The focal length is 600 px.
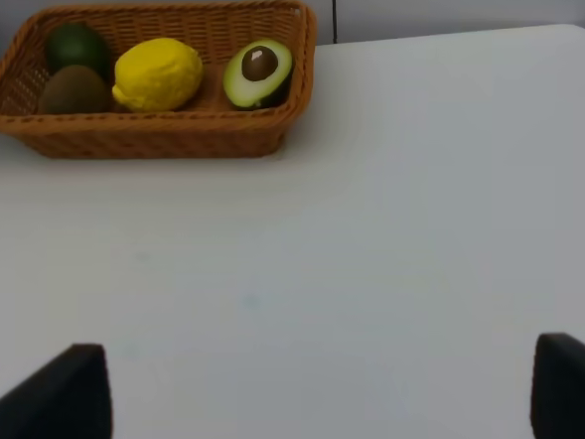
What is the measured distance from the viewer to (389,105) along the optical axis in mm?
573

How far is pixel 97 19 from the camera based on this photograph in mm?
598

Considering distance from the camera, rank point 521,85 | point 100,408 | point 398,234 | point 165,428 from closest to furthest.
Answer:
1. point 100,408
2. point 165,428
3. point 398,234
4. point 521,85

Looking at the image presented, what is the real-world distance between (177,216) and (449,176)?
9.14 inches

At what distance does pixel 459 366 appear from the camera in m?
0.40

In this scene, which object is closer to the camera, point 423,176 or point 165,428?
point 165,428

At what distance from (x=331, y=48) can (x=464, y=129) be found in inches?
7.18

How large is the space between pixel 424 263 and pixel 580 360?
352 millimetres

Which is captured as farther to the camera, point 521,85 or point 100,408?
point 521,85

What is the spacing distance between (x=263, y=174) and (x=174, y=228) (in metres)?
0.09

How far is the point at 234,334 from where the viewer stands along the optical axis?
42.5 cm

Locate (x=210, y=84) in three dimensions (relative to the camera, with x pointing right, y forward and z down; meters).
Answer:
(-0.084, 0.613, -0.137)

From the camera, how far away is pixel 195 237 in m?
0.49

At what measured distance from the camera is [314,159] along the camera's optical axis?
534 millimetres

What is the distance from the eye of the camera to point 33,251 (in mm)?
490

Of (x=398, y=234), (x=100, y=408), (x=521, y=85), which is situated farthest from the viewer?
(x=521, y=85)

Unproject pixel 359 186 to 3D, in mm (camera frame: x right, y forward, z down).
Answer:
(57, 508, -28)

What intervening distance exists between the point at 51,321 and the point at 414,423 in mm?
268

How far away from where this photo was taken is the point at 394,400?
38.4 centimetres

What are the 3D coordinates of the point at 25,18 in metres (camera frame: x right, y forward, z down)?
(-0.290, 0.658, -0.218)

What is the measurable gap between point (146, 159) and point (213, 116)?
100 mm

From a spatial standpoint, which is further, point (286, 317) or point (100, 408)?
point (286, 317)

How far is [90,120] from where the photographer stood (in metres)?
0.49
